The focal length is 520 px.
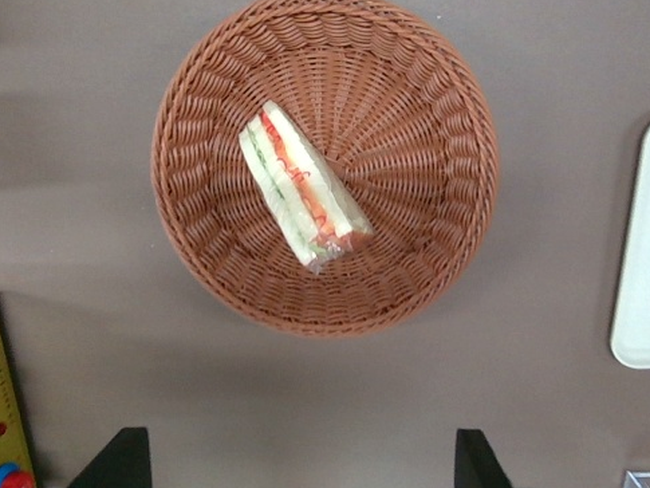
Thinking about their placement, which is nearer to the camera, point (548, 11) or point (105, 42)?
point (548, 11)

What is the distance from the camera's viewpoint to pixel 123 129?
0.497 m

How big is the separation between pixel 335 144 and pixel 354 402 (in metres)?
0.286

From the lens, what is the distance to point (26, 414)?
597 mm

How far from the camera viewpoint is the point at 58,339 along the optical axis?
56.6 centimetres

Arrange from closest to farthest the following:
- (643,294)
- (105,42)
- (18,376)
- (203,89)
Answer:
(203,89) → (105,42) → (643,294) → (18,376)

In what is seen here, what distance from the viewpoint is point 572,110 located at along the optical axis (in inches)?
18.42

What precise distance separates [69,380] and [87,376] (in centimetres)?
2.3

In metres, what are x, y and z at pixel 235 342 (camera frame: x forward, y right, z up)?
(0.556, -0.096, -0.106)

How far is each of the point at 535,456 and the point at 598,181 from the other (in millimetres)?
320

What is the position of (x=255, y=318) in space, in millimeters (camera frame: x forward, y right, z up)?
(486, -65, -70)

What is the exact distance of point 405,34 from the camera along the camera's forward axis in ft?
1.318

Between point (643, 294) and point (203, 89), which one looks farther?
point (643, 294)

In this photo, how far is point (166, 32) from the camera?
1.541 ft

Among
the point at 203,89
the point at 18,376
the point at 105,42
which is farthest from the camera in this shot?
the point at 18,376

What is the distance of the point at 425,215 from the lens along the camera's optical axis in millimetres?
489

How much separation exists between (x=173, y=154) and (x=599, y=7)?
1.266 feet

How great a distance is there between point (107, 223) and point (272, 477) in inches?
13.59

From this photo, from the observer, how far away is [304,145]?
0.422 m

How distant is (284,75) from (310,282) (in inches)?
7.63

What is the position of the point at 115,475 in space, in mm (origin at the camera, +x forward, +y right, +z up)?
(125, -51, -56)

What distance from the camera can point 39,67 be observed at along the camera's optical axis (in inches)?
19.07

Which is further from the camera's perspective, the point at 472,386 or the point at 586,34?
the point at 472,386
